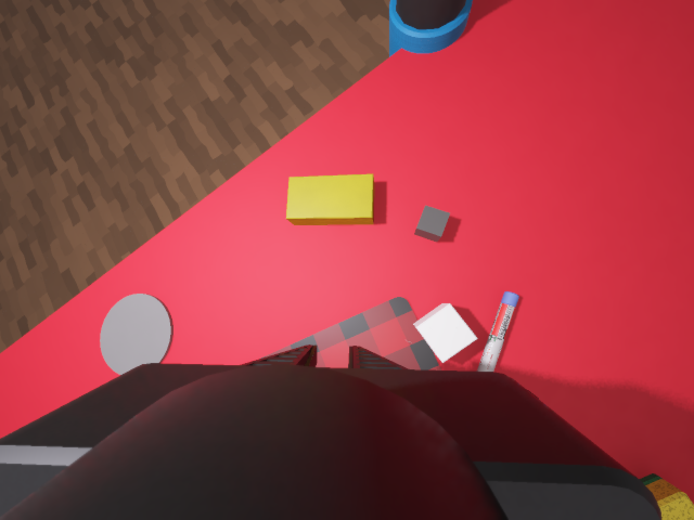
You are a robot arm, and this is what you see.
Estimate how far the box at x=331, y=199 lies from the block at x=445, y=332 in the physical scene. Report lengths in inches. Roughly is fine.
Around 6 inches
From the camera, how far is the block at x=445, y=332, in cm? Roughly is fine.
Around 22 centimeters
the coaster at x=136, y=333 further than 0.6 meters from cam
No
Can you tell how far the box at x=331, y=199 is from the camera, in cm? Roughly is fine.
Around 27 centimeters
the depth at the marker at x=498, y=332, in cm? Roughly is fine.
Around 24 centimeters
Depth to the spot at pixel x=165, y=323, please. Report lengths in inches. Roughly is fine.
Around 12 inches
